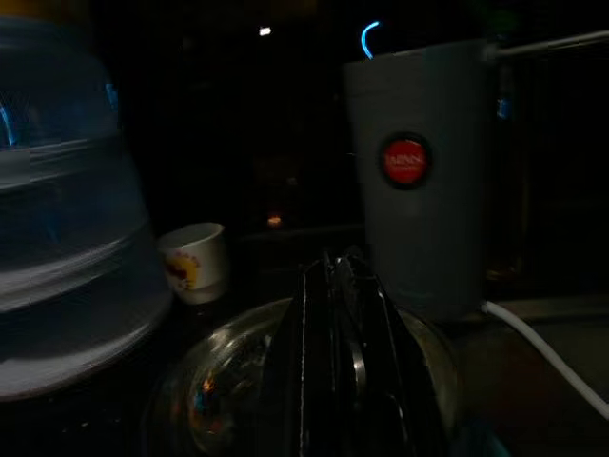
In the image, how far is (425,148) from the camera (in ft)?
0.996

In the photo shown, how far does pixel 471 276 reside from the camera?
34.7 centimetres

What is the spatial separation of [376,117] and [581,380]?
275 millimetres

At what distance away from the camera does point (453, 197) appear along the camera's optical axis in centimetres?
31.5

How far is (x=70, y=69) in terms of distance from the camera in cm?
36.2

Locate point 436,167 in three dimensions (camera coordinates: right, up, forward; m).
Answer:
(0.102, 0.044, 0.306)

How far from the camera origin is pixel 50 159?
12.89 inches

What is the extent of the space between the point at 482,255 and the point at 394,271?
3.12 inches

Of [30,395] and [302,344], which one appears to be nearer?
[302,344]

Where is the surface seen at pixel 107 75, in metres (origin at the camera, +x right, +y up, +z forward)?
(-0.204, 0.151, 0.400)

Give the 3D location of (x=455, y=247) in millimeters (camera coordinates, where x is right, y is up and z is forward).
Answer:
(128, -20, 332)

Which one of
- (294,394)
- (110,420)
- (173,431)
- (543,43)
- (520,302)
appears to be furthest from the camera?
(520,302)

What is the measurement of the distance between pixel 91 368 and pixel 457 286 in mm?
338

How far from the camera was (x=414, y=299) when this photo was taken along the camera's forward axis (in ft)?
1.178

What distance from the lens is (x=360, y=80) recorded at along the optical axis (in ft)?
1.049

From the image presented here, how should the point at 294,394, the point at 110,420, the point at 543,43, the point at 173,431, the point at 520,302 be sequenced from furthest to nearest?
the point at 520,302 > the point at 110,420 > the point at 543,43 > the point at 173,431 > the point at 294,394

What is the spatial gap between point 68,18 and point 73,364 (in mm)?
321

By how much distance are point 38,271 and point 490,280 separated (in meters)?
0.426

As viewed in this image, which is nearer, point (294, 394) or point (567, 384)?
point (294, 394)

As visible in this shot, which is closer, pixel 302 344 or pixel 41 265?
pixel 302 344

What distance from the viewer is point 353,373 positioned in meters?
0.071

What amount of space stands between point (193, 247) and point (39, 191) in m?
0.165

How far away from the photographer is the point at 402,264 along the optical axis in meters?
0.354
